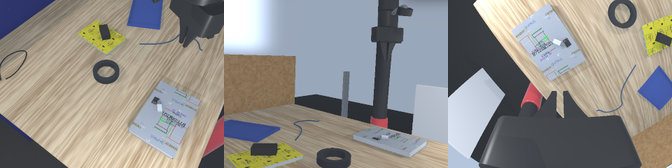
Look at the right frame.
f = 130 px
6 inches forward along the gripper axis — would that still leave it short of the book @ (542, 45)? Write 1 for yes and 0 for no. 1
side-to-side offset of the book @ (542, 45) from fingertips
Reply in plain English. The horizontal offset in the image from the tool tip to the book @ (542, 45) is 2.4 inches left.
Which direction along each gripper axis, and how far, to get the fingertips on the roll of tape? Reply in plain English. The end effector reaches the roll of tape with its fingertips after moving 10.5 inches right, 4.7 inches up and 12.1 inches forward.
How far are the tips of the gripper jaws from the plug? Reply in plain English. The distance separating the plug from the fingertips is 11.5 inches.
